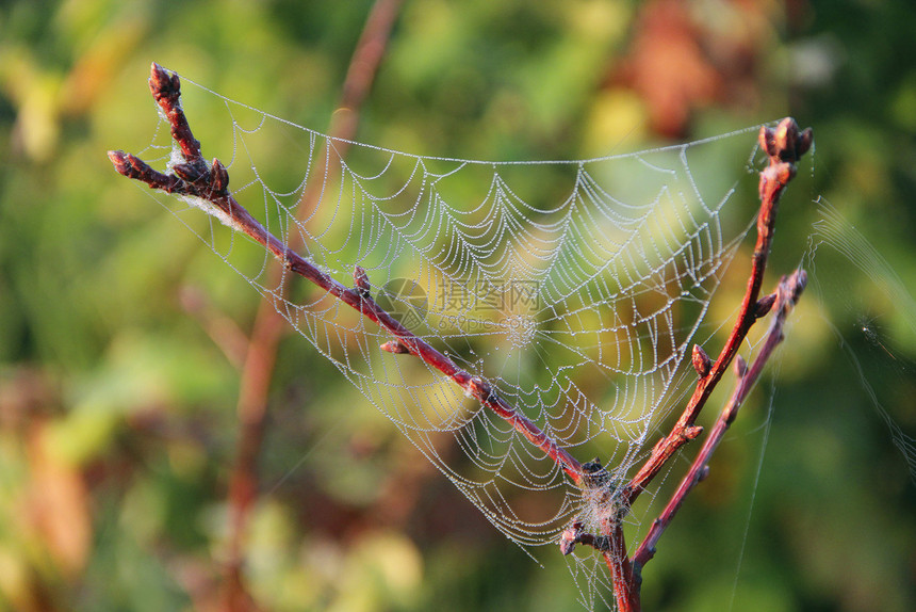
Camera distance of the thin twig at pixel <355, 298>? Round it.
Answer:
24 centimeters
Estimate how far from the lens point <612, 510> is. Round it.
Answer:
24 centimeters
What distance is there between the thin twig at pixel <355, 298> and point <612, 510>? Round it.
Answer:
7 centimeters
